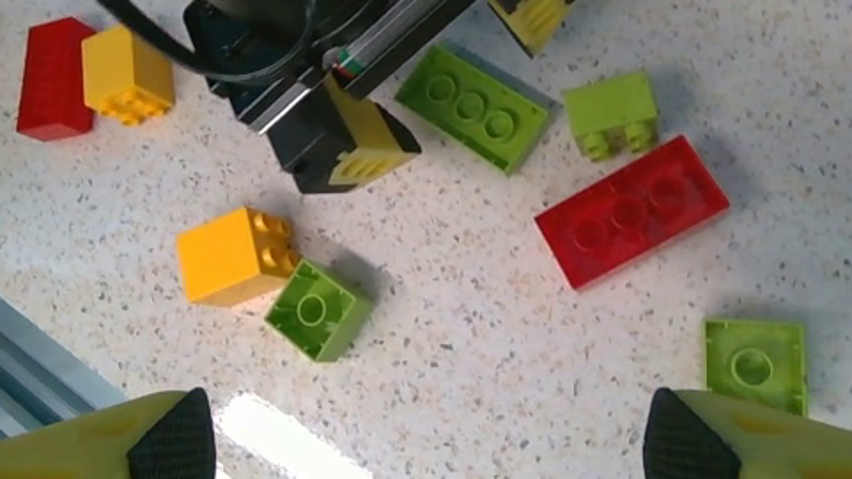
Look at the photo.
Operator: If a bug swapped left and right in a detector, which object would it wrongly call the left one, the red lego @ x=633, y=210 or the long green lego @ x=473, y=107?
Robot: the red lego
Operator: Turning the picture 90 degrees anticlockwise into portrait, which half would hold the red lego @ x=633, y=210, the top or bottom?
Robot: top
